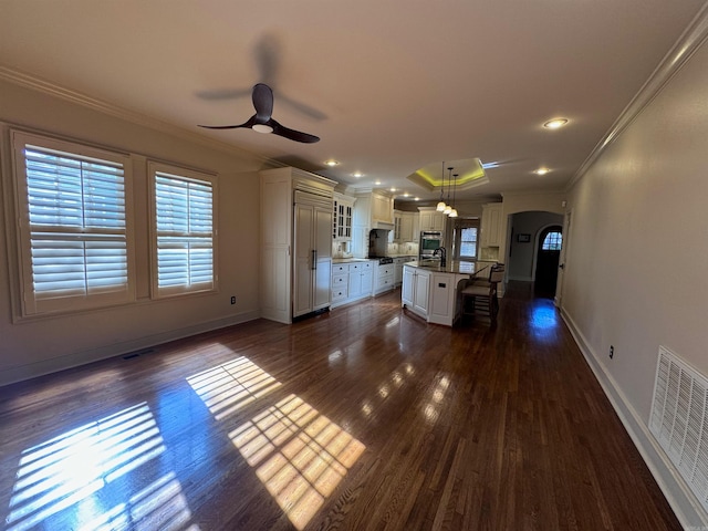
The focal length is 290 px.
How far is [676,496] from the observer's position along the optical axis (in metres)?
1.53

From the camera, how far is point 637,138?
250cm

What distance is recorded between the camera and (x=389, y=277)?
306 inches

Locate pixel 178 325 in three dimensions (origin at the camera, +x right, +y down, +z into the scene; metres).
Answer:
(-2.24, 0.77, 3.73)

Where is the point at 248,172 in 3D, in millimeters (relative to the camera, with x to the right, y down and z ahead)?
(-1598, -1414, 4426)

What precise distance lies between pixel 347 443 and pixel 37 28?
3313 millimetres

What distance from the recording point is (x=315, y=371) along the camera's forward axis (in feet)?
9.87

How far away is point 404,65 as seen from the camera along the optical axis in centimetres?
212

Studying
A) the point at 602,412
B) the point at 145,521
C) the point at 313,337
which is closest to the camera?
the point at 145,521

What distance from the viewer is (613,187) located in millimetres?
3057

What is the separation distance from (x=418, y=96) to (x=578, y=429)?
292 centimetres

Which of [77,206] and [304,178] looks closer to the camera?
[77,206]

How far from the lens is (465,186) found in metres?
6.75

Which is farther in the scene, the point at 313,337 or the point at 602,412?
the point at 313,337

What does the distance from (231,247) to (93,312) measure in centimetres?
174

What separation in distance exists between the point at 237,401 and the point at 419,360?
1.95m

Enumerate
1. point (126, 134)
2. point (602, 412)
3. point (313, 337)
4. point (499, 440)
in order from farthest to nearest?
1. point (313, 337)
2. point (126, 134)
3. point (602, 412)
4. point (499, 440)

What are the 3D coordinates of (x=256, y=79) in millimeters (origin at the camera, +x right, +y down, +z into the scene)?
(-791, -1505, 2363)

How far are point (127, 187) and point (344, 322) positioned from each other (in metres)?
3.32

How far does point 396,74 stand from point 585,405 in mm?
3117

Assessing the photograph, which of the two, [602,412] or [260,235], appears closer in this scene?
[602,412]

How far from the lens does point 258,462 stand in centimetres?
177

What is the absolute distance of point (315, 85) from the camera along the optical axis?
7.95 feet
